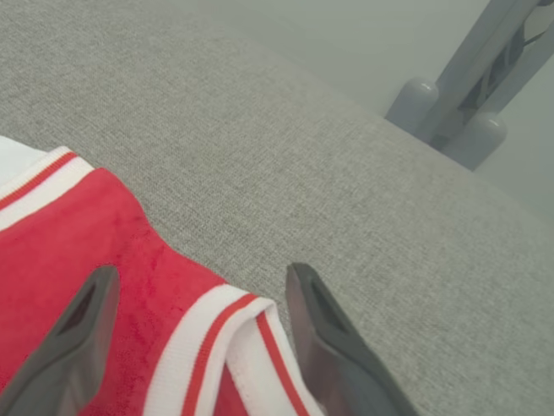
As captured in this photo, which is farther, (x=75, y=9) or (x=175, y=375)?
(x=75, y=9)

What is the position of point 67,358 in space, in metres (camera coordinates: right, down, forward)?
(-0.038, 0.027, 0.070)

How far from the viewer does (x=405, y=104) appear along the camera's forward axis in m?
0.476

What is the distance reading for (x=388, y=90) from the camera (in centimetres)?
47.4

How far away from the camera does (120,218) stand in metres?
0.148

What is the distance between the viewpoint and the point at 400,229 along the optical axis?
8.79 inches

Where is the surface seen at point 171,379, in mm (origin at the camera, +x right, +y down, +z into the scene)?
(-30, 49, 117)

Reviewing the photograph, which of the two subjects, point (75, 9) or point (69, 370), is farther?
point (75, 9)

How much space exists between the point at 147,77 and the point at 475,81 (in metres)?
0.331

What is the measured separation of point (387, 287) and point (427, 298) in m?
0.020

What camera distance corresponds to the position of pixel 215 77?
242mm

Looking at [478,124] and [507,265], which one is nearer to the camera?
[507,265]

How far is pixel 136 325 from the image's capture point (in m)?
0.125

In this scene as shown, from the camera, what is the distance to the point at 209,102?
22.6cm

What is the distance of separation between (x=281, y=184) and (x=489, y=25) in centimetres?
29.5

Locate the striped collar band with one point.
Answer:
(198, 385)

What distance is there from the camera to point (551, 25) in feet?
1.215

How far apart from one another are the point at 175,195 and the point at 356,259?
0.284 ft
